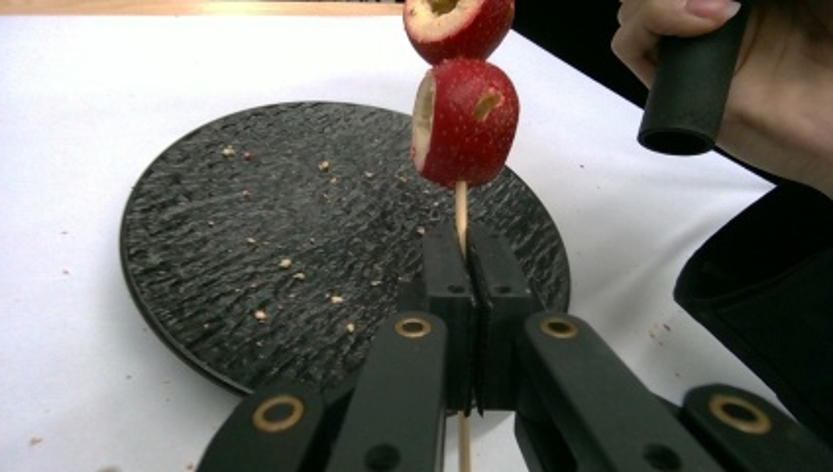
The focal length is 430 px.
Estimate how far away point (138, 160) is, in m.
0.23
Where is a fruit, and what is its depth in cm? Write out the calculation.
Pixel: (466, 107)
Edge pixels: (461, 180), (468, 60)
Apparent size = √((468 − 461)² + (180 − 60)²) = 120 px
Physical size ≈ 2.3 cm
Distance from the camera = focal length × physical size / apparent size = 430 × 2.3 / 120 = 8.2 cm
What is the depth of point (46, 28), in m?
0.30
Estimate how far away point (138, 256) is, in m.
0.16
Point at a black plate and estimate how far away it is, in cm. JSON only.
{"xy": [240, 203], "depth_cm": 20.8}
